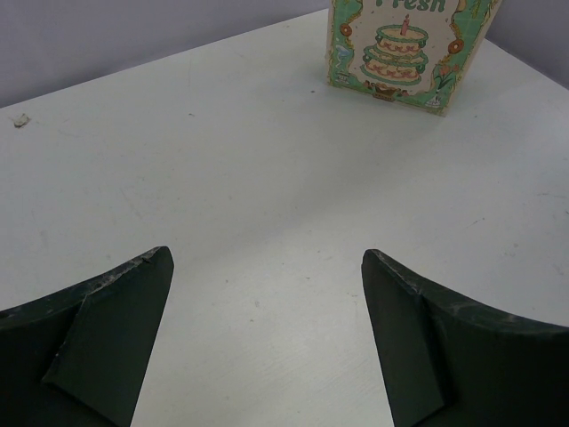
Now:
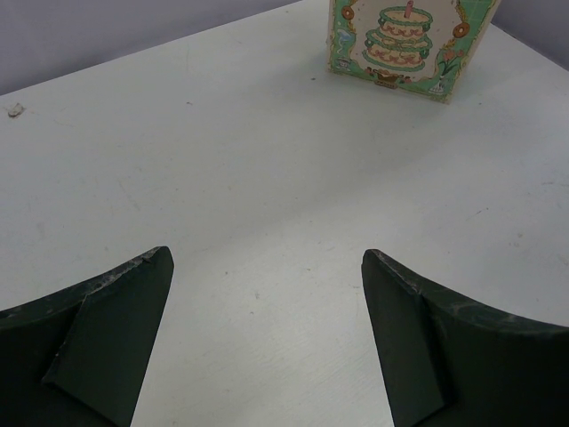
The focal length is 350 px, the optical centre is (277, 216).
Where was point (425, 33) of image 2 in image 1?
[421, 49]
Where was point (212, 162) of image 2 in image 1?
[214, 172]
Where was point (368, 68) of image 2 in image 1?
[366, 82]
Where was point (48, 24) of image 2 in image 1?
[55, 38]
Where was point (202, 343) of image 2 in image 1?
[202, 351]
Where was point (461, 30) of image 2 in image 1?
[456, 46]
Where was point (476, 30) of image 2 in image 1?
[470, 46]
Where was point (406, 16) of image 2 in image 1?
[403, 33]
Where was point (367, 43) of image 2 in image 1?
[365, 58]
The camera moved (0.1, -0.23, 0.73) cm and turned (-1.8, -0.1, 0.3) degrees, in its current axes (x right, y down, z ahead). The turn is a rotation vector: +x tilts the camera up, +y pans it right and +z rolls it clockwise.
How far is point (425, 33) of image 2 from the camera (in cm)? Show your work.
In image 1: (421, 49)
Lens distortion: small
Corrected for the turn = (421, 49) rotated by (1.8, 0.1, -0.3) degrees = (423, 34)
Disparity in x = 423 - 425 = -2 px, too small to triangulate
Depth ~ 46.1 cm
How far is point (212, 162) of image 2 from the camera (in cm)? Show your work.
In image 1: (214, 172)
Lens distortion: small
Corrected for the turn = (214, 172) rotated by (1.8, 0.1, -0.3) degrees = (214, 161)
Disparity in x = 214 - 212 = 2 px, too small to triangulate
Depth ~ 48.3 cm
